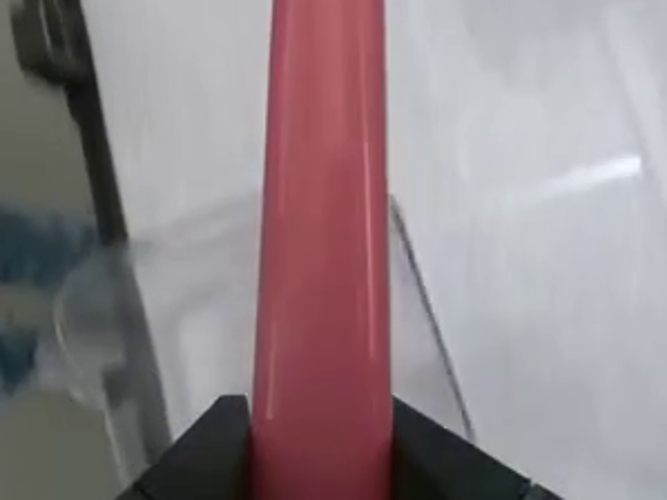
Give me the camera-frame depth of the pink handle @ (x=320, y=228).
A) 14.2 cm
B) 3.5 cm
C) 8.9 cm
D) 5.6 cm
C)

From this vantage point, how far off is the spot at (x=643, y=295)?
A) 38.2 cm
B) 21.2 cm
A)

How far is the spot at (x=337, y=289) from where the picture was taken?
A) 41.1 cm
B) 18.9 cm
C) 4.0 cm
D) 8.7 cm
D)

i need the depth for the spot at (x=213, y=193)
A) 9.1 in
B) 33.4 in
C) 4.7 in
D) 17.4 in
D)

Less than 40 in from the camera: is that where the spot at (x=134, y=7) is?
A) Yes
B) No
A)

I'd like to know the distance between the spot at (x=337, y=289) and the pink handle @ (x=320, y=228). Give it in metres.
0.008 m

